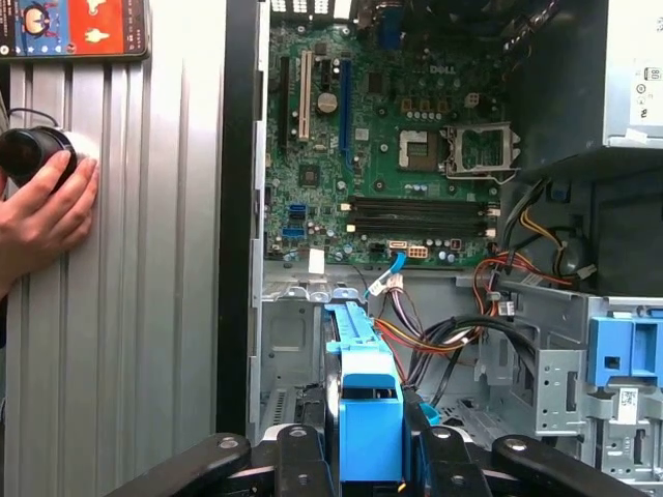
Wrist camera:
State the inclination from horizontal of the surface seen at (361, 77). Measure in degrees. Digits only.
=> 3
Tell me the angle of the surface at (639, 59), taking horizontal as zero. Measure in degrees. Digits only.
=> 1
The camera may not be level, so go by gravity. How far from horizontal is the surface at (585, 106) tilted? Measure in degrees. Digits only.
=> 89
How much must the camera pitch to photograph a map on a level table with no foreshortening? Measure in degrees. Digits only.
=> 2
